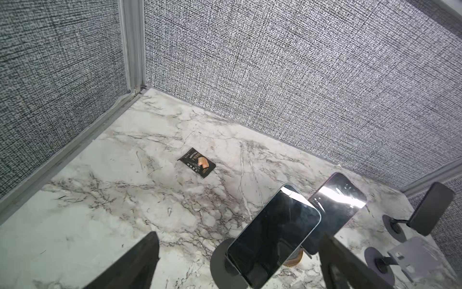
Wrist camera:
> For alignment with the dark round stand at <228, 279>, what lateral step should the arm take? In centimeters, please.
left: 1.3 centimeters
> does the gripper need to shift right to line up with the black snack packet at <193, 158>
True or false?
false
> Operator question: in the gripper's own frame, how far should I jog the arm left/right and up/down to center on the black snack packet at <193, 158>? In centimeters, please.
left: 10.2 centimeters, down: 11.0 centimeters
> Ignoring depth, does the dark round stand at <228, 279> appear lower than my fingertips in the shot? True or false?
true
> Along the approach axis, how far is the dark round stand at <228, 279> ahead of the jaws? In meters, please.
0.092 meters
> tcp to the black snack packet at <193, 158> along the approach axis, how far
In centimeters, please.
27.3 centimeters
